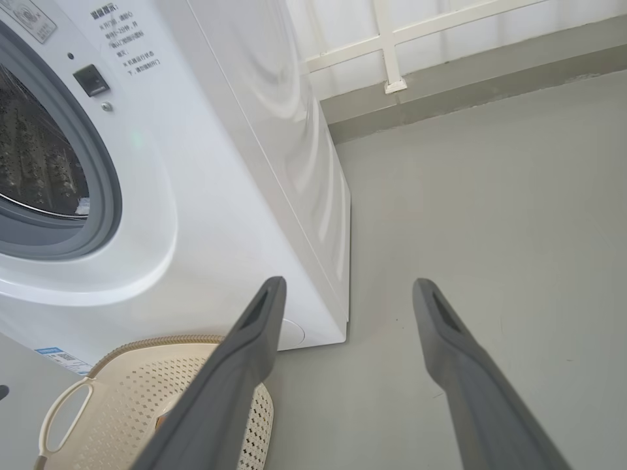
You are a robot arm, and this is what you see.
From this vantage point, how far off is the spot at (134, 227)? No need to be exact.

38 cm

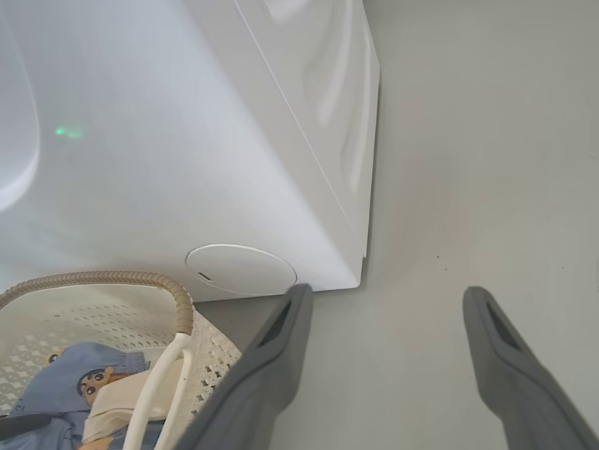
From this vantage point, how far off is the spot at (577, 85)? No need to be exact.

46 cm

